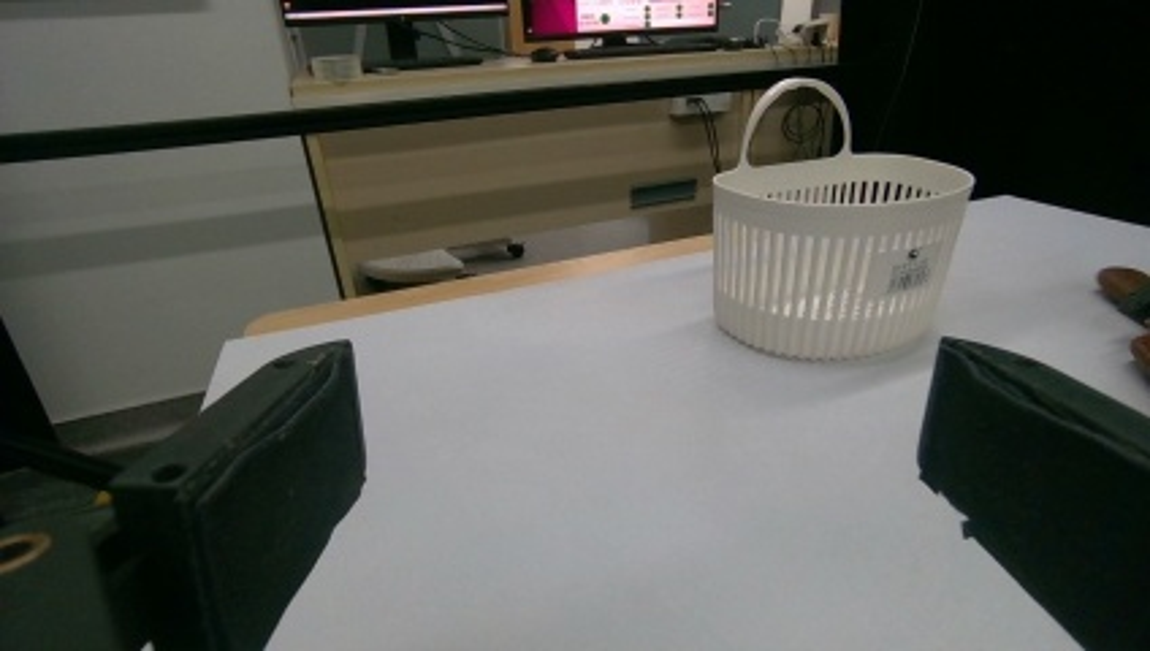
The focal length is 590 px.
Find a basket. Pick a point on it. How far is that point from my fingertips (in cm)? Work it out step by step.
Where the fingertips would meet: pixel (626, 364), depth ≈ 11.4 cm
Basket: pixel (836, 226), depth ≈ 32.0 cm
Forward = object depth − fingertip depth = 32.0 − 11.4 = 20.6 cm
Right of the fingertips ≈ 13.3 cm
Down from the fingertips ≈ -6.2 cm
Distance = √(forward² + right² + down²) = √(20.6² + 13.3² + (-6.2)²) = 25.3 cm
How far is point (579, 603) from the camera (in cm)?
21.8
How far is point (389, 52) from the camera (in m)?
1.809
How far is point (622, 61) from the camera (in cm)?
150.4
